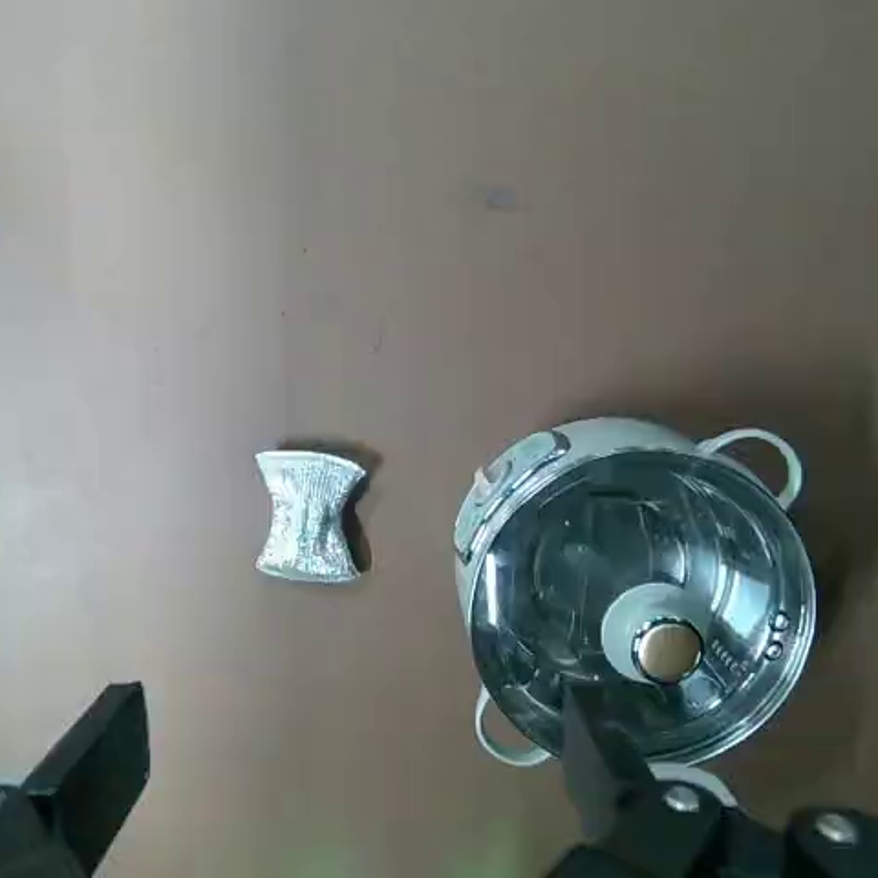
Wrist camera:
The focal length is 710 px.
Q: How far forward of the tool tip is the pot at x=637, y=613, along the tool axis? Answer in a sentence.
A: The pot at x=637, y=613 lies ahead of the gripper tips, along the gripper axis, by 0.284 m.
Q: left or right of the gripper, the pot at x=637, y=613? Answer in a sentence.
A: Aligning the TCP with the pot at x=637, y=613 requires a shift to the right.
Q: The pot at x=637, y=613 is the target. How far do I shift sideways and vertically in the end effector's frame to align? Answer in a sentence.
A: The in-plane displacement from the gripper axis to the pot at x=637, y=613 amounts to 0.157 m right and 0.088 m down.
